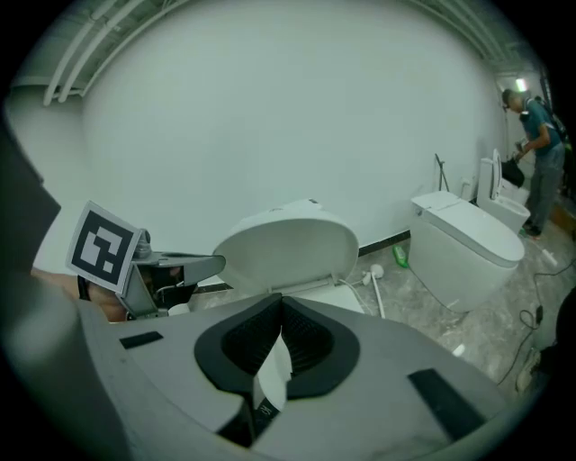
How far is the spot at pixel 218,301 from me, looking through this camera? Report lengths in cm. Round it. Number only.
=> 103
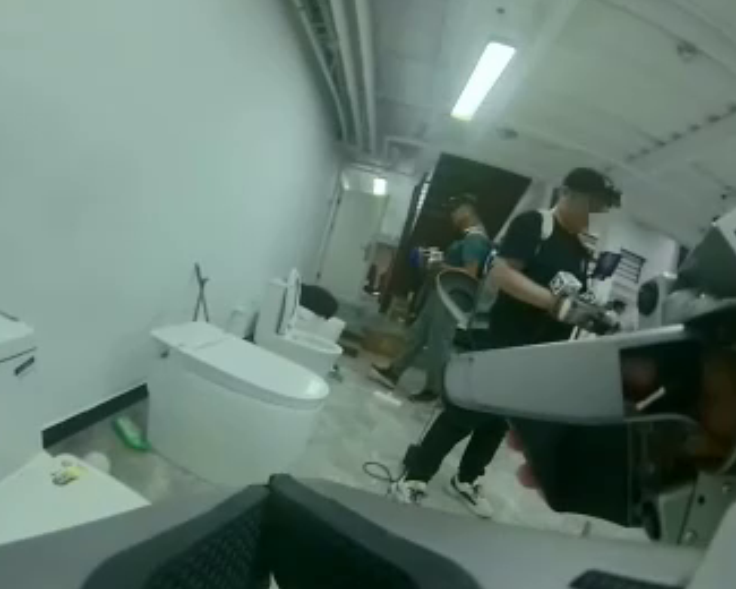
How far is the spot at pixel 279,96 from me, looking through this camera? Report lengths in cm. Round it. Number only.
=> 215
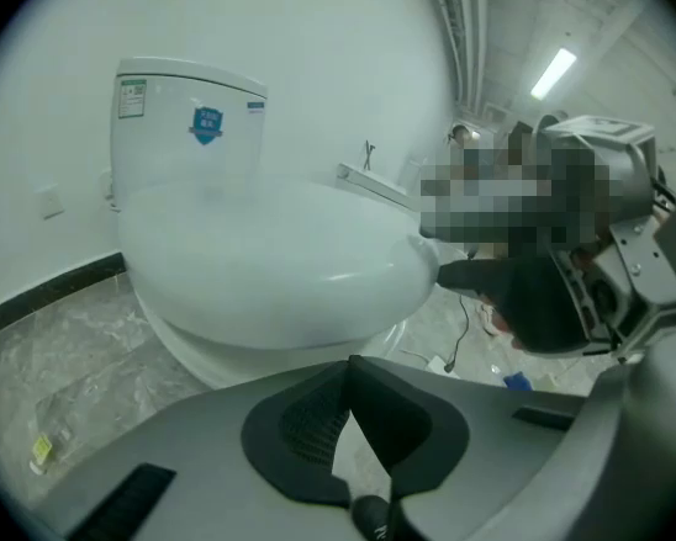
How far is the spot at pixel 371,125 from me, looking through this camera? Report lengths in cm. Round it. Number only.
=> 130
